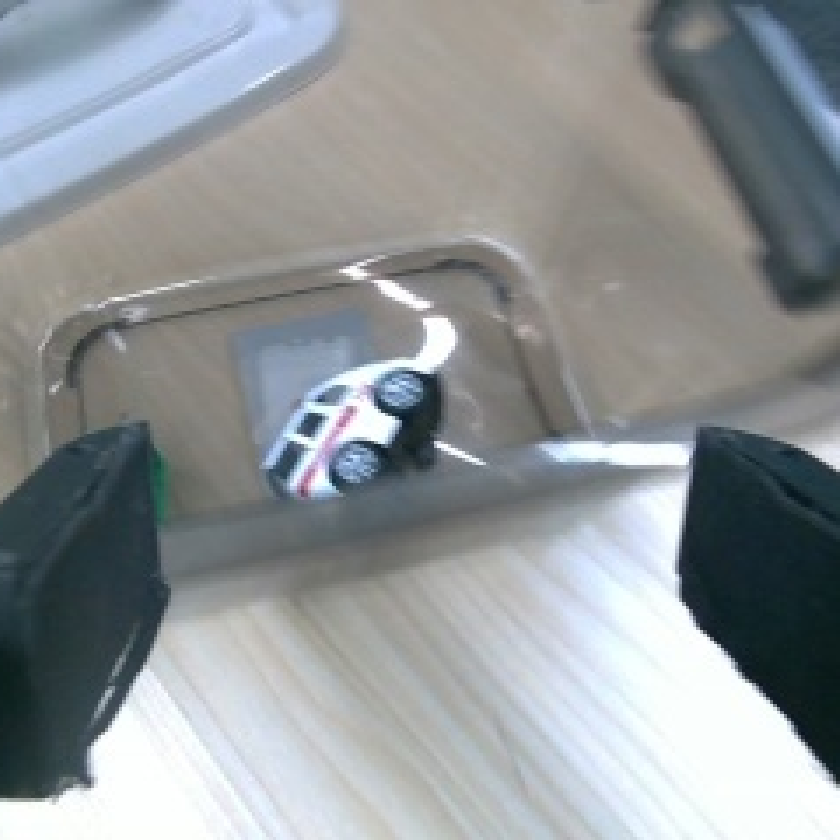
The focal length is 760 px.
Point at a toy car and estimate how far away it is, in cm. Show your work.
Pixel: (365, 418)
Edges: (267, 458), (440, 402)
Apparent size = sqrt((440 - 267)**2 + (458 - 402)**2) = 182 px
Real size ~ 5.7 cm
Depth = focal length * real size / apparent size = 760 * 5.7 / 182 = 23.8 cm
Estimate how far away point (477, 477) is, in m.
0.136
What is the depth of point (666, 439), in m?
0.139
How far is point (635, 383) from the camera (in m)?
0.288
